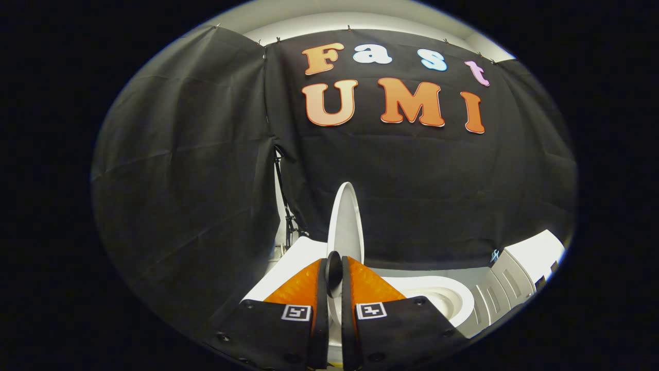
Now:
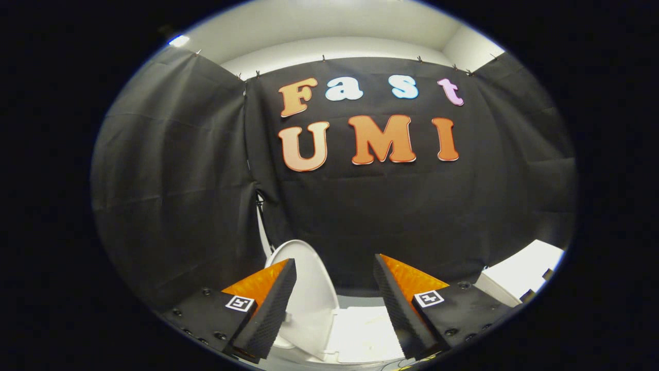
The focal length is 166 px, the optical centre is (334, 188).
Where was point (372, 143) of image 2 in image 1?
[402, 104]
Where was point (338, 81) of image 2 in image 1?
[366, 47]
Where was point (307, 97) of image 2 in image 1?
[333, 58]
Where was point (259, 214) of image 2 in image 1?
[276, 171]
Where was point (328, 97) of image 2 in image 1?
[356, 59]
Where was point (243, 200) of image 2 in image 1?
[261, 155]
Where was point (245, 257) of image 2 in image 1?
[259, 219]
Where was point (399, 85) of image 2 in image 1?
[428, 58]
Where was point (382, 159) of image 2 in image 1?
[411, 120]
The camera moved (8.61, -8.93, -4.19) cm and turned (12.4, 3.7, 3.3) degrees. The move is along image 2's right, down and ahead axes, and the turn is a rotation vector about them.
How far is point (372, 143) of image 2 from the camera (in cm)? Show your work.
Same point in image 1: (402, 104)
Lens distortion: too large to triangulate
Estimated depth ~ 101.1 cm
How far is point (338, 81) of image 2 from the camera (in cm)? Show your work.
Same point in image 1: (366, 47)
Lens distortion: too large to triangulate
Estimated depth ~ 96.4 cm
